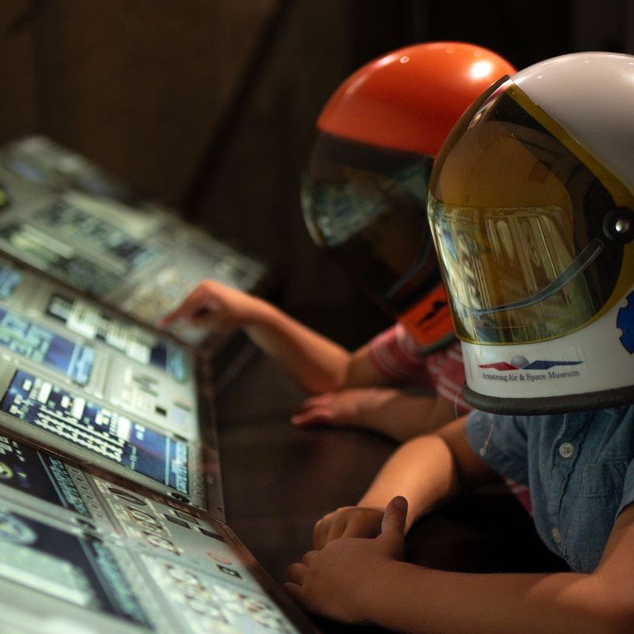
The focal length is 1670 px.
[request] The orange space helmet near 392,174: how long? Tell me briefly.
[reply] Probably 0.28 meters.
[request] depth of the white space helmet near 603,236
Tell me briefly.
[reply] Somewhere near 1.27 meters.
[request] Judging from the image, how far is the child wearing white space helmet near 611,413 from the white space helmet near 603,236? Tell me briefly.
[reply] Straight line: 0.16 meters.
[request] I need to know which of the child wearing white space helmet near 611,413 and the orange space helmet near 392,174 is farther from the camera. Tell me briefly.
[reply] The more distant is the orange space helmet.
